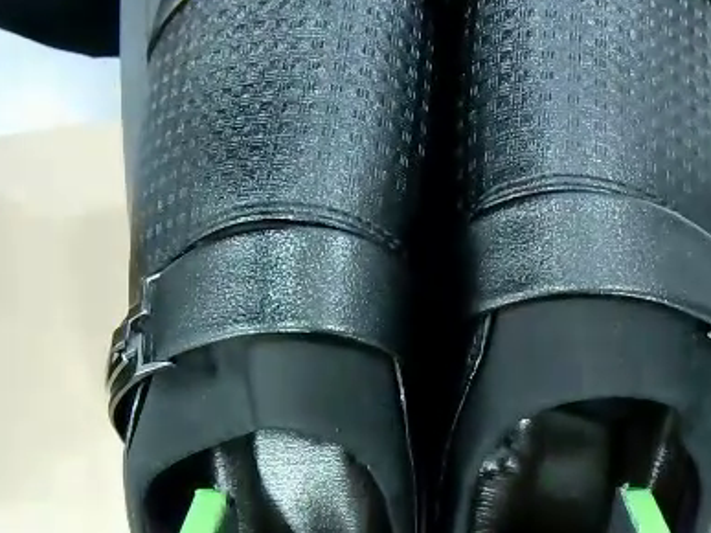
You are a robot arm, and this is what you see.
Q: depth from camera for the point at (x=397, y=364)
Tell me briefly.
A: Roughly 4.3 in.
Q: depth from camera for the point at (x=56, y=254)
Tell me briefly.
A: Roughly 12.3 in.
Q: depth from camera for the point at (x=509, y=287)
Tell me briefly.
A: Roughly 4.6 in.
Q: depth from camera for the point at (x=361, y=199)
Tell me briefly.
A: Roughly 4.7 in.
